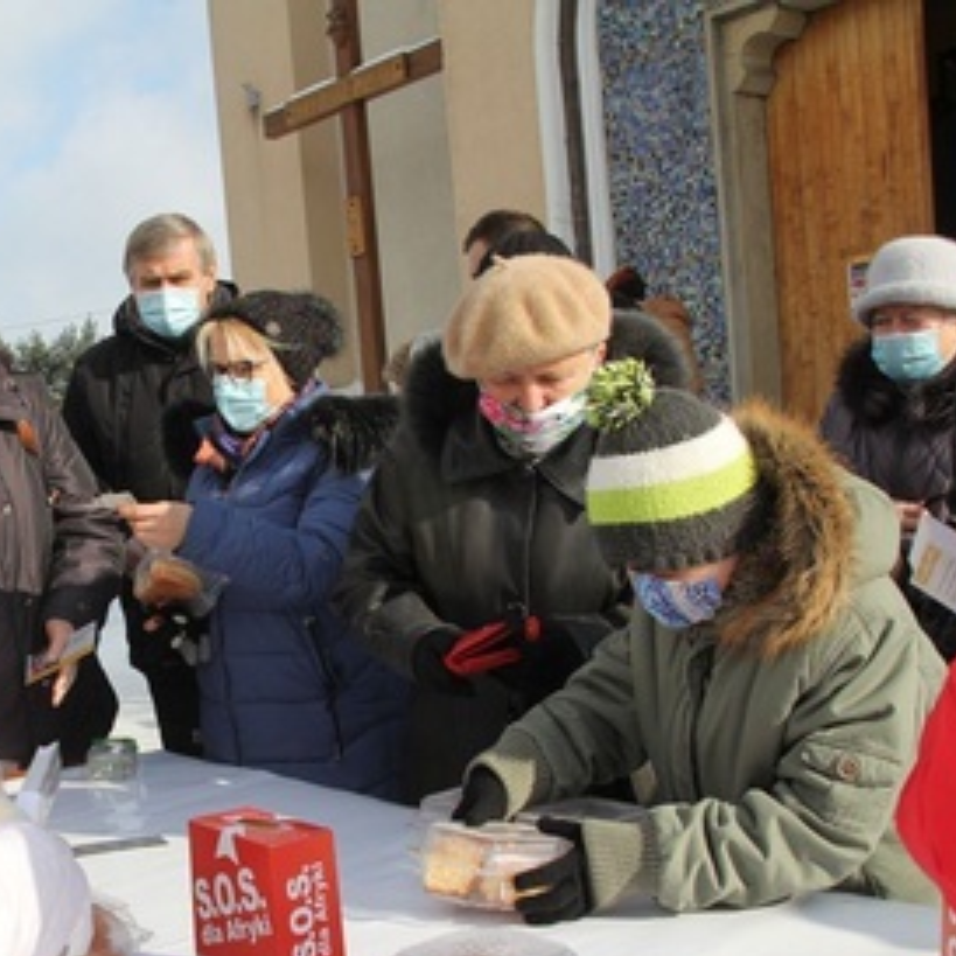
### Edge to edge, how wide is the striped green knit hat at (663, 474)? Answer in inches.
Roughly 7.6 inches

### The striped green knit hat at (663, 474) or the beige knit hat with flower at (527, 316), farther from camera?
The beige knit hat with flower

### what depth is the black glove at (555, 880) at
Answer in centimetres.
Roughly 215.4 centimetres

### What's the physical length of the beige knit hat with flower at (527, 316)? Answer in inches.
Roughly 9.8 inches

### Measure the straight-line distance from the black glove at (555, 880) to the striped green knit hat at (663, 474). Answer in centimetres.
Roughly 48.2 centimetres

